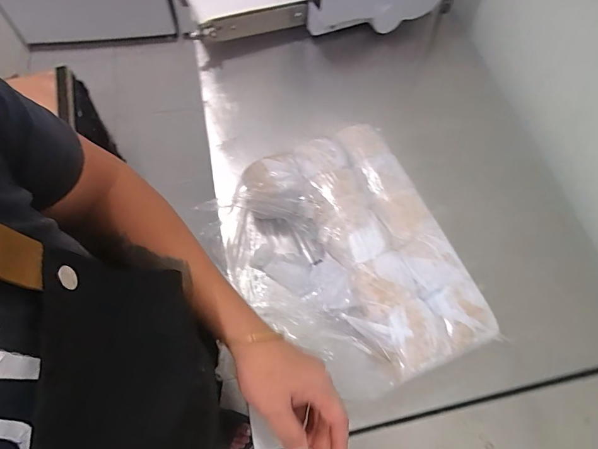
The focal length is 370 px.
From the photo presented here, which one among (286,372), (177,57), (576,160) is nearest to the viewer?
(286,372)

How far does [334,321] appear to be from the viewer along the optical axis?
0.499 meters

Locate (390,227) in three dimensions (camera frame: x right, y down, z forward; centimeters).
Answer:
(13.3, 0.4, 54.4)

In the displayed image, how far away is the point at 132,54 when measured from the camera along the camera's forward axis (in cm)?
177.2

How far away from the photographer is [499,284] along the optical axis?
700 millimetres

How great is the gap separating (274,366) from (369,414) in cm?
21.5

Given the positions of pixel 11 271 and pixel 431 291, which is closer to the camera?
pixel 11 271

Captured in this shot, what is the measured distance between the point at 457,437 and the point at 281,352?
0.298m

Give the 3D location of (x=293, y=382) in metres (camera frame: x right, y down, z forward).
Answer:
(-0.006, 0.152, 0.360)

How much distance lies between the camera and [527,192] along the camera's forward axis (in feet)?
2.291

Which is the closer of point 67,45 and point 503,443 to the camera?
point 503,443

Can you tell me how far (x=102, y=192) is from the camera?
360 millimetres

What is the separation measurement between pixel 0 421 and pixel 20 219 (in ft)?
0.341

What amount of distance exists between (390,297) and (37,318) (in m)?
0.394

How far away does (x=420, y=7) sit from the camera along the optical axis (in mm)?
816

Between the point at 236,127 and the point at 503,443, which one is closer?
the point at 503,443

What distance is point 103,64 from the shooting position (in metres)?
1.780

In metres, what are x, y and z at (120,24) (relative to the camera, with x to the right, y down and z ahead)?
(-0.844, -0.946, 1.771)

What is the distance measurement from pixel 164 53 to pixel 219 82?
1.225 m

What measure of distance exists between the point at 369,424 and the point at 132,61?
6.116 ft

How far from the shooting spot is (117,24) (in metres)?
1.770

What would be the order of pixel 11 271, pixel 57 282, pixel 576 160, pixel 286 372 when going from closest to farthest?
1. pixel 11 271
2. pixel 57 282
3. pixel 286 372
4. pixel 576 160

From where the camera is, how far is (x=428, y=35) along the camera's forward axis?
83.5 cm
